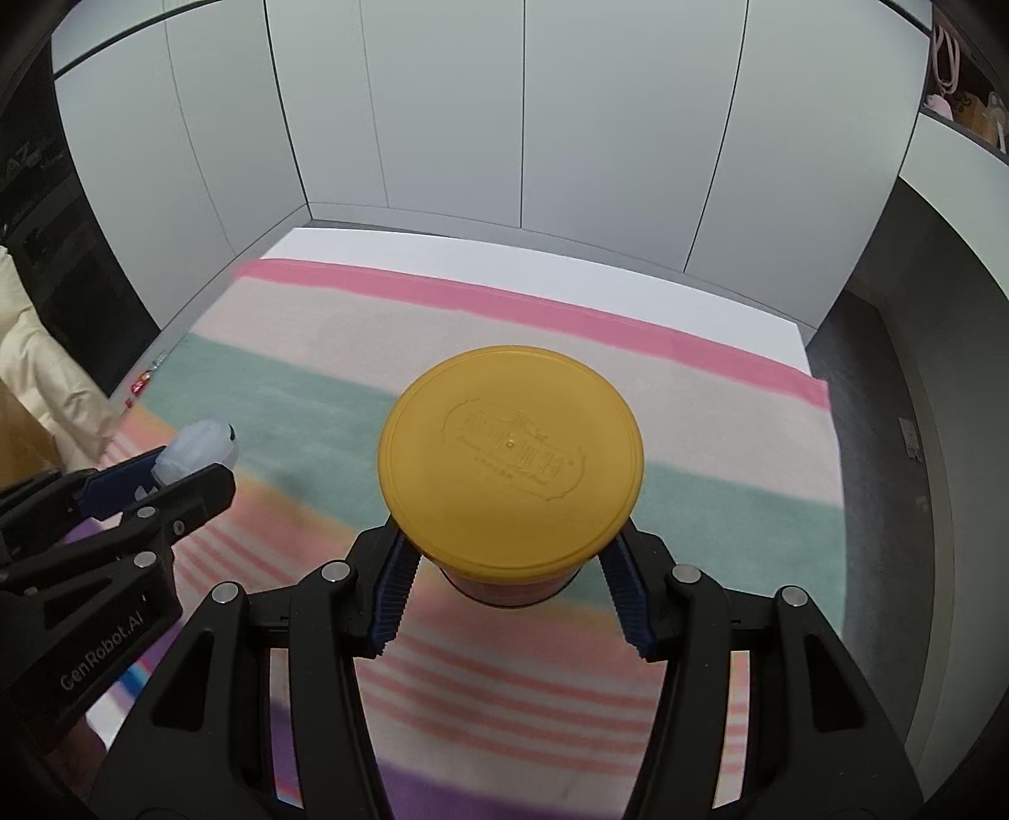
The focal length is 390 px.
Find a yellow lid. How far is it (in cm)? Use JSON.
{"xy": [513, 453], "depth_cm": 7.9}
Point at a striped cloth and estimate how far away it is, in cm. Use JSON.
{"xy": [495, 713], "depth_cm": 13.2}
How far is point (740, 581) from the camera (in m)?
0.162
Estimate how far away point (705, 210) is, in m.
0.766
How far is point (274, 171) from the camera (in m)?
1.031
